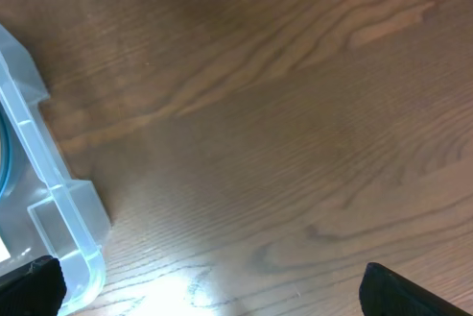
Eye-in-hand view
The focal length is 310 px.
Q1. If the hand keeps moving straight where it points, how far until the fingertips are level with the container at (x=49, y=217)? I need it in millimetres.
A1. 219

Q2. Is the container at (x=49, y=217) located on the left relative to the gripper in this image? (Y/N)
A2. Y

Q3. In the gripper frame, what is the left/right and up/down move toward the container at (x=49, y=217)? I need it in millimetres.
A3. left by 177, down by 118

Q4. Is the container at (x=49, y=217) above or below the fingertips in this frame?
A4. above

